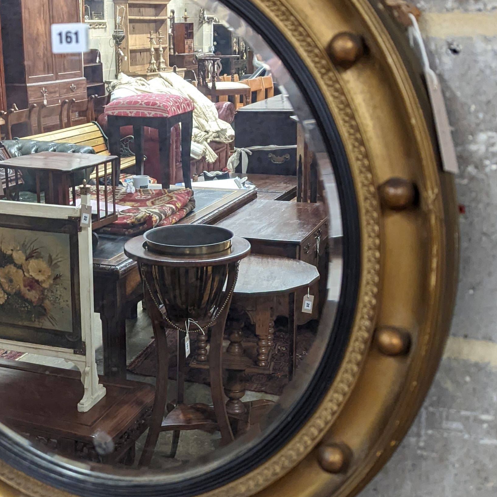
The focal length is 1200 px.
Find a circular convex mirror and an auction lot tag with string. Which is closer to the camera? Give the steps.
Circular convex mirror: at (128, 210), depth: about 92.0 cm
Auction lot tag with string: at (435, 102), depth: about 82.5 cm
Depths: 82.5 < 92.0
Closer to the camera: auction lot tag with string
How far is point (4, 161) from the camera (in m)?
0.956
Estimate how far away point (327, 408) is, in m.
0.874
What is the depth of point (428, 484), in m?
0.890
